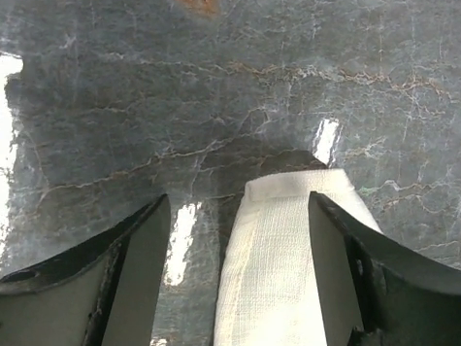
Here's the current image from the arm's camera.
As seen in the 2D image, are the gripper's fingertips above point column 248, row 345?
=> yes
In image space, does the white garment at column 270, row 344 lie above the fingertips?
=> no
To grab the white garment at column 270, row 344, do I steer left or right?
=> right
